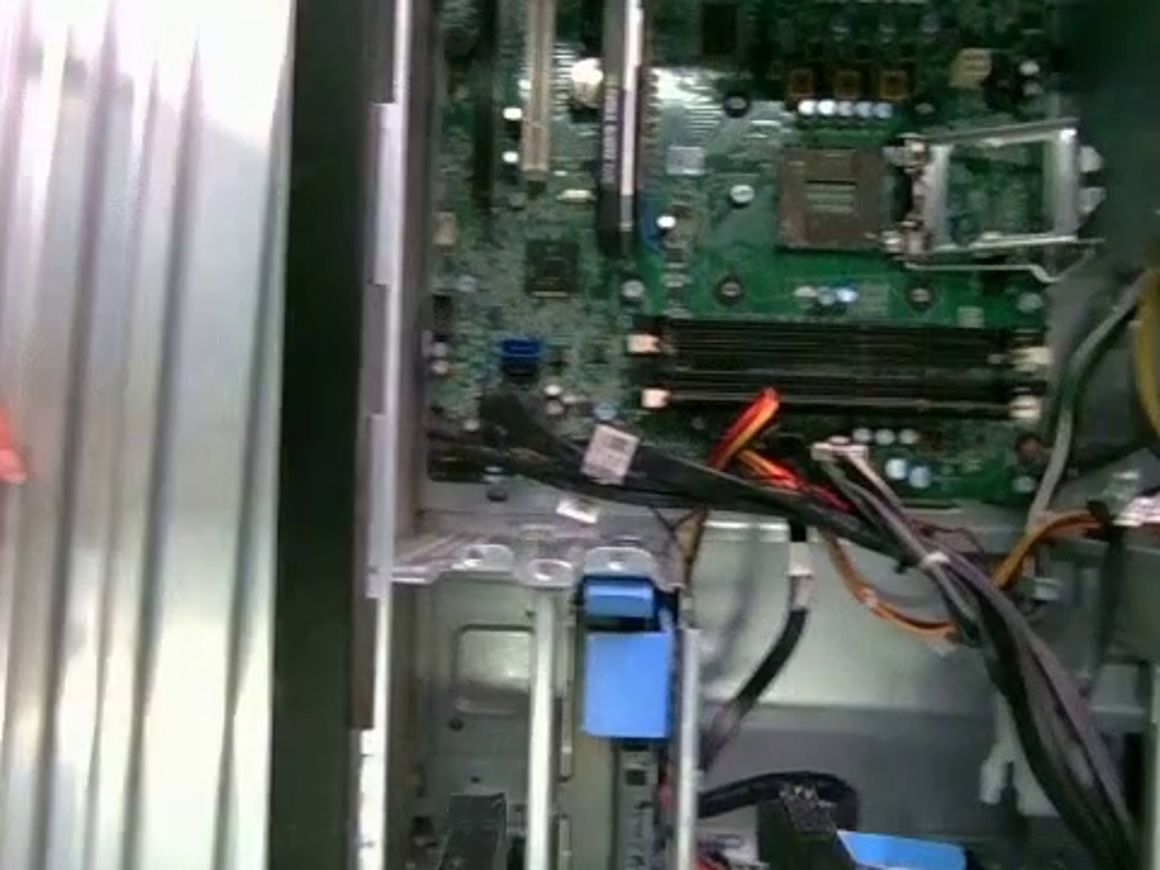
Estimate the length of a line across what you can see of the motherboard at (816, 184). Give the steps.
Physical size ≈ 24.1 cm
Opposite edges: (435, 171), (1060, 193)
Apparent size = √((1060 − 435)² + (193 − 171)²) = 625 px
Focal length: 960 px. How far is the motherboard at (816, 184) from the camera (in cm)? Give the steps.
Distance = focal length × physical size / apparent size = 960 × 24.1 / 625 = 37.0 cm
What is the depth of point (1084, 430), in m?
0.379
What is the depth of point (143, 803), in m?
0.401
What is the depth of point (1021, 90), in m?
0.373
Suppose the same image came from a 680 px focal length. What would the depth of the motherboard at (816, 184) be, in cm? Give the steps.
Distance = focal length × physical size / apparent size = 680 × 24.1 / 625 = 26.2 cm
